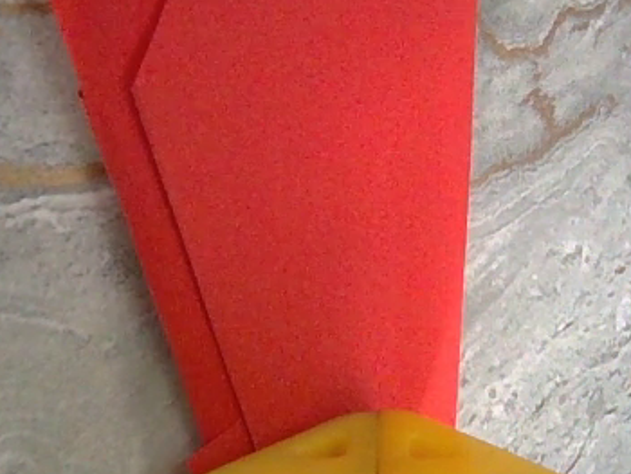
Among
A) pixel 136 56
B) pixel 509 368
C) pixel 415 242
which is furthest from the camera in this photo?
pixel 509 368

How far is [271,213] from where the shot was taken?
7.7 cm

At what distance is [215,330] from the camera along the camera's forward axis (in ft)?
0.252

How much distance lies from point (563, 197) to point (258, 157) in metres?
0.059

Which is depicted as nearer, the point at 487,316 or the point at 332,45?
the point at 332,45

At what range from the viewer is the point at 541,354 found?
0.116 meters

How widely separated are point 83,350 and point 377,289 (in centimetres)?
3.4

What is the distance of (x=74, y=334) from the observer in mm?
73

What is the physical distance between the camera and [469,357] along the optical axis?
10.6 centimetres

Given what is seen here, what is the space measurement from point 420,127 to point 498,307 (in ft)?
0.115

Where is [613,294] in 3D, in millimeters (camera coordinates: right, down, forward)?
(54, 10, 125)

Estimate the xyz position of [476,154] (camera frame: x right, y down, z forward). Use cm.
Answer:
(2.3, -1.2, 10.0)

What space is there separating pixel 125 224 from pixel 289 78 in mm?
23

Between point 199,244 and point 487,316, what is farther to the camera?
point 487,316

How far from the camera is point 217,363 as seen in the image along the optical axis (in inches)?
3.12

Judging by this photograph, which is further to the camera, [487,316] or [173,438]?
[487,316]

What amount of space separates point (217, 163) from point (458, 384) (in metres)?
0.054

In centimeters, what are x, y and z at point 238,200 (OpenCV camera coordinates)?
(-0.8, -0.4, 7.5)

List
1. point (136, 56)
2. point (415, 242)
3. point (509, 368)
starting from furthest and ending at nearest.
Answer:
point (509, 368), point (415, 242), point (136, 56)

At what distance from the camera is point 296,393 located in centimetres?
8.3

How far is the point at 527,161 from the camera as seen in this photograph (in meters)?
0.106

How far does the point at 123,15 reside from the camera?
0.066 meters

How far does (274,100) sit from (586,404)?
0.085 meters
